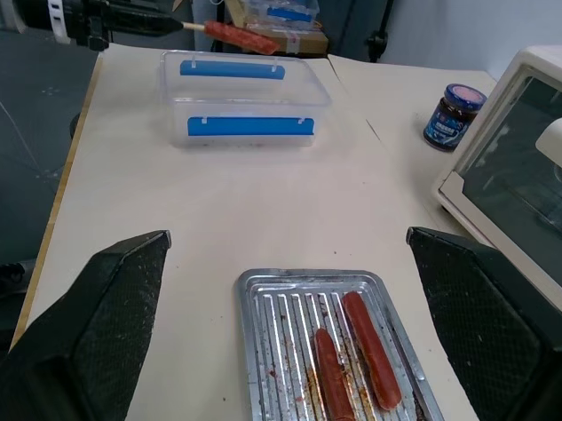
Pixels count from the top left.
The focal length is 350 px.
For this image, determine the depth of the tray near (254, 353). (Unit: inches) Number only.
9.9
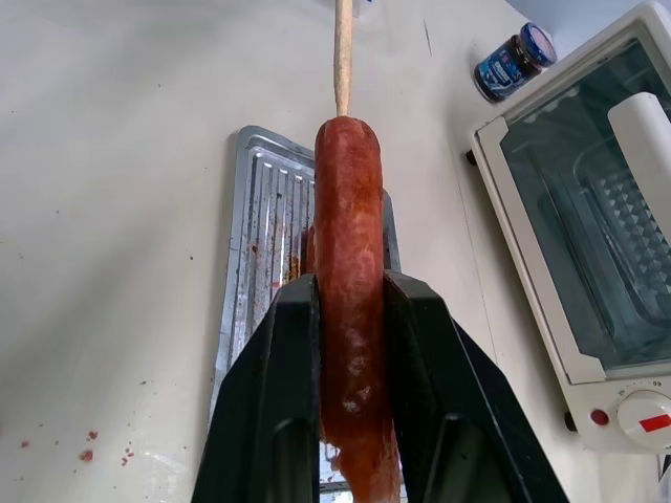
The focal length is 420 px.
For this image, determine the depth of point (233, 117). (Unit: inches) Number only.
10.7
